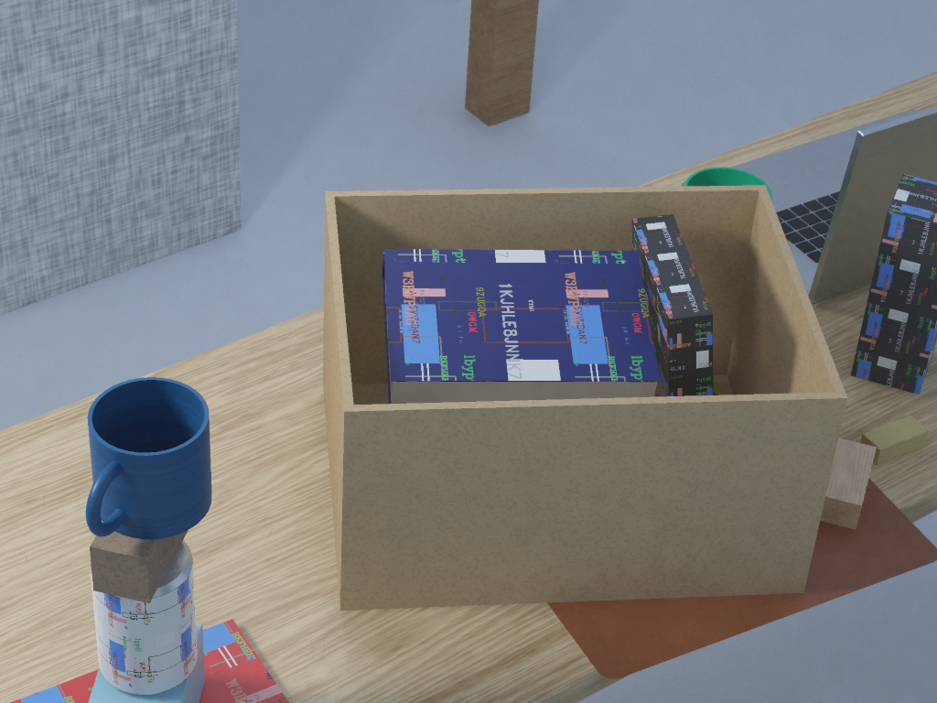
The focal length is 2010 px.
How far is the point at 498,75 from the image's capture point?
355.2 cm

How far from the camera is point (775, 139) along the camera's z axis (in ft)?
7.555

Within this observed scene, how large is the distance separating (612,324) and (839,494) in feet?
0.899

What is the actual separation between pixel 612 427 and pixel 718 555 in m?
0.180

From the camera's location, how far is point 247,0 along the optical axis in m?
3.925

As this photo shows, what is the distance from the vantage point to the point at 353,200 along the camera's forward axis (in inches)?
70.24

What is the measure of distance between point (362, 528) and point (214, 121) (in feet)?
5.380

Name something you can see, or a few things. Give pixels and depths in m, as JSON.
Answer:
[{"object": "can", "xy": [149, 632], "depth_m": 1.462}]

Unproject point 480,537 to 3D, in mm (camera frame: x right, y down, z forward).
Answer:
(10, 153, 1654)

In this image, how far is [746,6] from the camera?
4013 millimetres

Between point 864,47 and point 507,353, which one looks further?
point 864,47

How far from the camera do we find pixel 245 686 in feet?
5.269

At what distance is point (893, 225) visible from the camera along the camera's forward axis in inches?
73.08

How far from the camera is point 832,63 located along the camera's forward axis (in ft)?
12.655

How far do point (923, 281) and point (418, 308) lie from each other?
1.653ft

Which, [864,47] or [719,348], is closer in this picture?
[719,348]

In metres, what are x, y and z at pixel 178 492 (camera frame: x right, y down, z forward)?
(-0.201, 0.098, 1.399)
